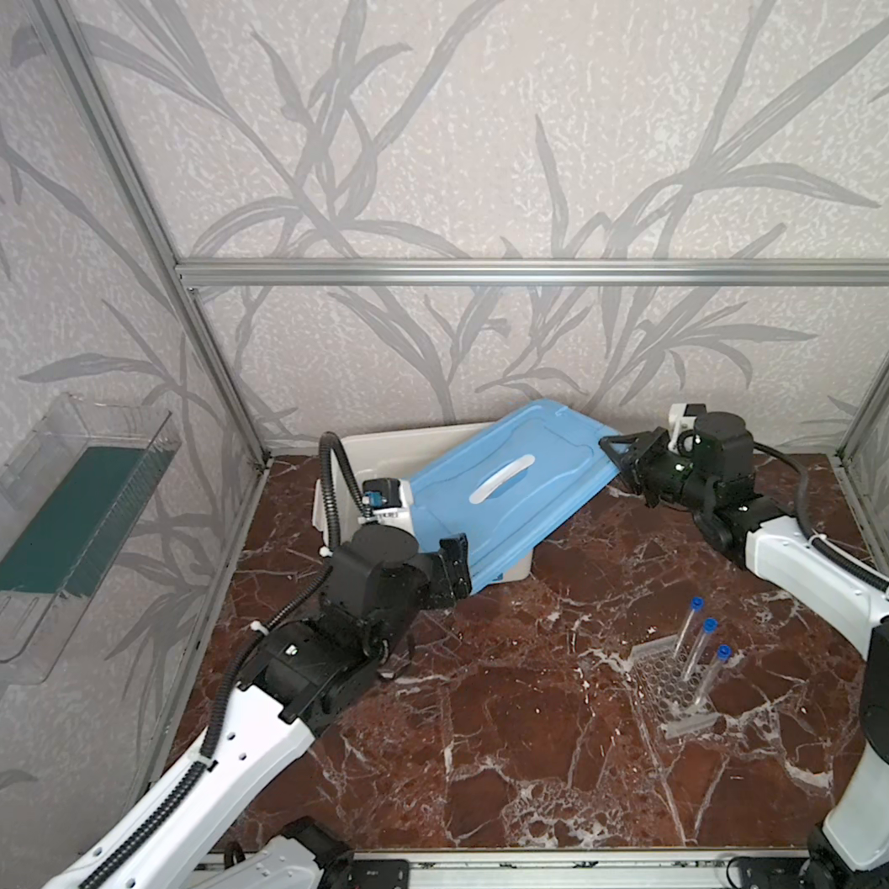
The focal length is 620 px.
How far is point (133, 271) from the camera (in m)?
0.89
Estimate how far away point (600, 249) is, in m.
0.96
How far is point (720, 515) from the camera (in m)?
0.69
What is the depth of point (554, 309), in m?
1.05
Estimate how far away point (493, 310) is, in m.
1.04
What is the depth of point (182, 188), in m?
0.88
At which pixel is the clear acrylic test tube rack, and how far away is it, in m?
(685, 707), 0.902 m
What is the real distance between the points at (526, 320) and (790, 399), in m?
0.54
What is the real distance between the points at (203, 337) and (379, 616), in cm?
74.8
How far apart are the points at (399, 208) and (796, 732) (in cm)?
95.9
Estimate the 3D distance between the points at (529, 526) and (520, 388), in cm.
42.5
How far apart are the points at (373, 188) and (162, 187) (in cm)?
29.5
